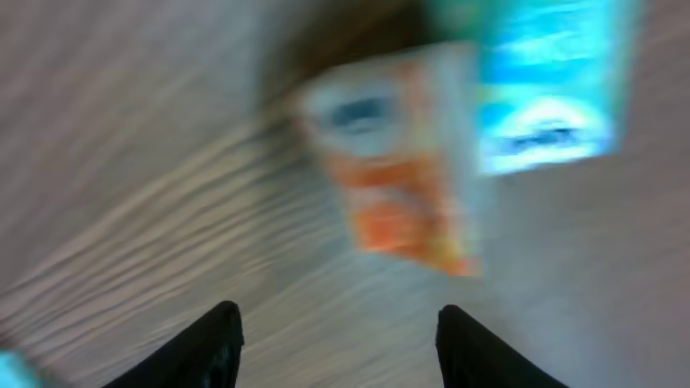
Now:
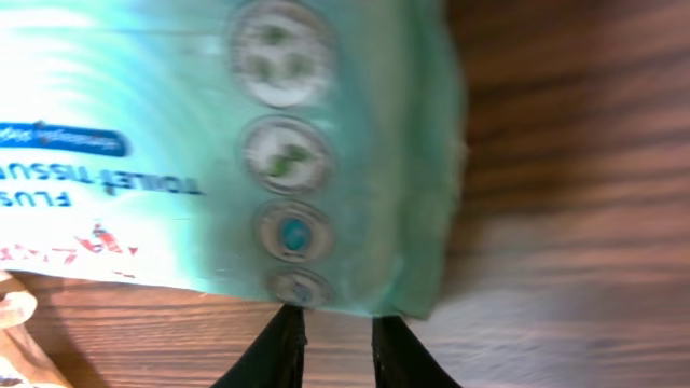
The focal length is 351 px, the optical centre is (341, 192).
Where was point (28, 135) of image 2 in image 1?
out of view
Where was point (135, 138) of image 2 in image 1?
out of view
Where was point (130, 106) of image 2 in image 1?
out of view
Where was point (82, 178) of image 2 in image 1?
out of view
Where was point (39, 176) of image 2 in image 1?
out of view
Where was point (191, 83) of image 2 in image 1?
out of view
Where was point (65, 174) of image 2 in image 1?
out of view
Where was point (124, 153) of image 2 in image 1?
out of view
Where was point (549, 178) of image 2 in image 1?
[107, 280]
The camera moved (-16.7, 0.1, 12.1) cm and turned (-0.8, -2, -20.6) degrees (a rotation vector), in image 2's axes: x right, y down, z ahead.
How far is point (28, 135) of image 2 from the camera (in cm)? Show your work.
Same point in image 1: out of view, so can't triangulate
Depth ≈ 7.5 cm
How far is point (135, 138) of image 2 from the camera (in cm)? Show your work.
Same point in image 1: out of view, so can't triangulate
Depth ≈ 7.2 cm
